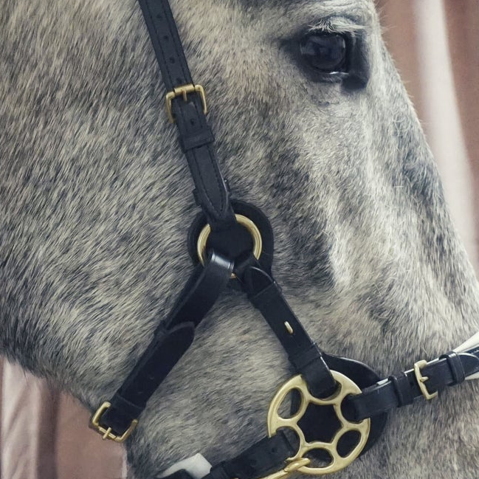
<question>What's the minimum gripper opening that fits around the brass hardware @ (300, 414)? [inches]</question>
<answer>Just about 2.8 in.</answer>
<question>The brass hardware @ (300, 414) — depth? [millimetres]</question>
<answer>The camera is 678 mm from the brass hardware @ (300, 414).</answer>
